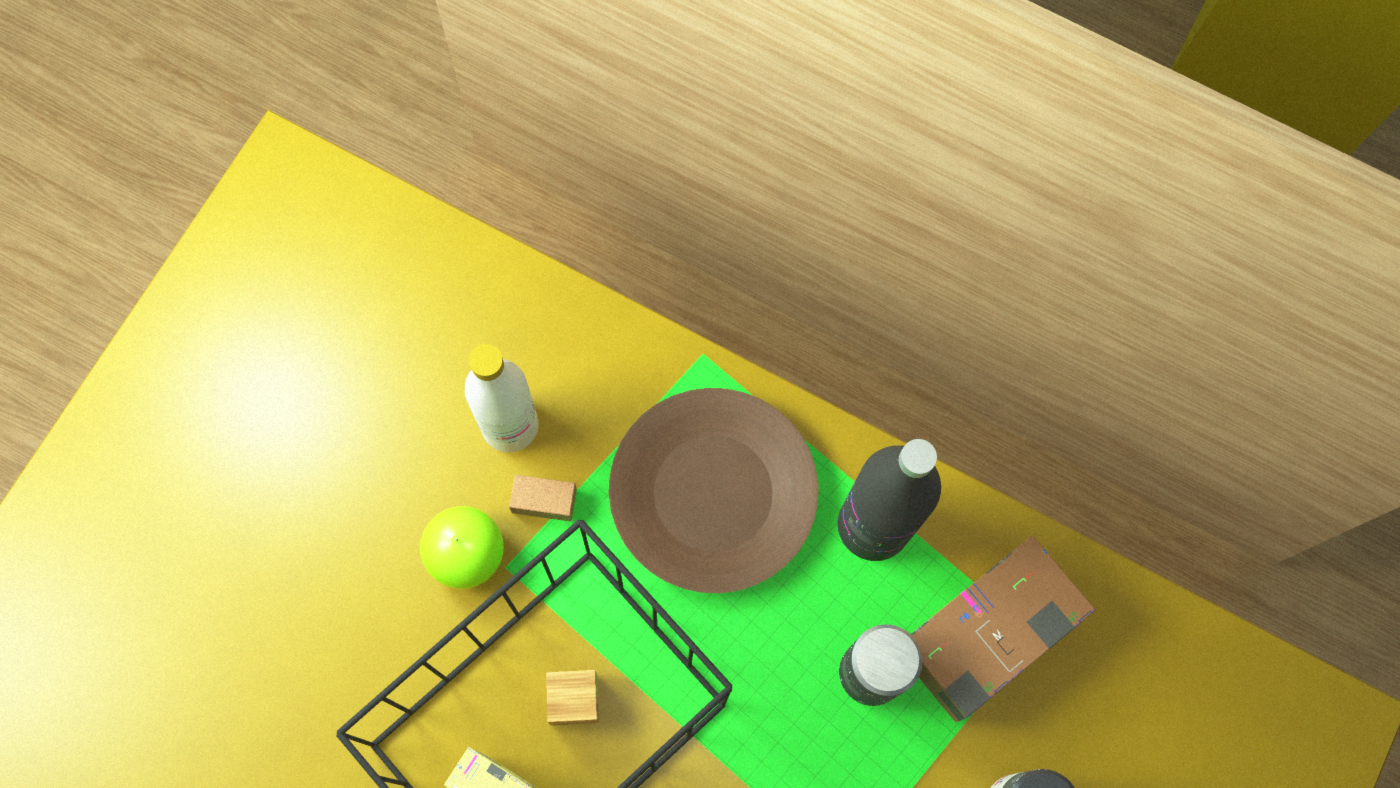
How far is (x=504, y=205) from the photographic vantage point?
2509mm

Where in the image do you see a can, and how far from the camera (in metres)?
(880, 665), 1.479 metres

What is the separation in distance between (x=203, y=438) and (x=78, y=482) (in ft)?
0.433

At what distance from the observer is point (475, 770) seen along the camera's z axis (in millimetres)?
1411

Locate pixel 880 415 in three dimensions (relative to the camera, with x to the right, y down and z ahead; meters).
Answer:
(0.275, 0.033, 2.429)

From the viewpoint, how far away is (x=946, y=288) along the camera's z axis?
206.7 cm

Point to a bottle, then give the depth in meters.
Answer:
(500,400), 1.499 meters

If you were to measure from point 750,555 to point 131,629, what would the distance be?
62.4cm

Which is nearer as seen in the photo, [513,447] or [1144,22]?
[513,447]

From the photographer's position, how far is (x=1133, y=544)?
2.383 m

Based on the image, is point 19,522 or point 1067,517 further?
point 1067,517

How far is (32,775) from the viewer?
5.107ft

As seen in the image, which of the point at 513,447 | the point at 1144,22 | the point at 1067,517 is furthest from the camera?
the point at 1144,22

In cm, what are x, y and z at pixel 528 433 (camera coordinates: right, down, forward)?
(-17.4, 4.0, 162.1)

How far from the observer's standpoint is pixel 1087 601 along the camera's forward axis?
1557mm

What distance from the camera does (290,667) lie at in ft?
5.216

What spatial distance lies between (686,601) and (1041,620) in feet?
1.153

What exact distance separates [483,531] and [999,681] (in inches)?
20.48

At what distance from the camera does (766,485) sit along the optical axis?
5.394ft
